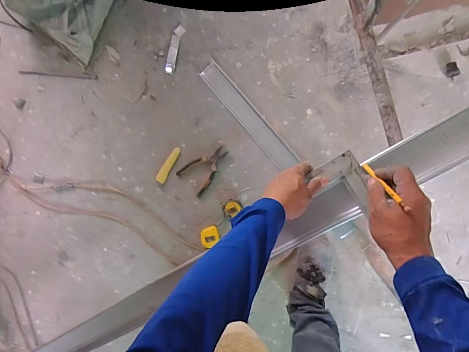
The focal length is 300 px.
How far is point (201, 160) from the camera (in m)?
1.040
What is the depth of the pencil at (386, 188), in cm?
43.3
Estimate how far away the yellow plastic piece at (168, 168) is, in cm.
107.4
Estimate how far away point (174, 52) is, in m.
1.054
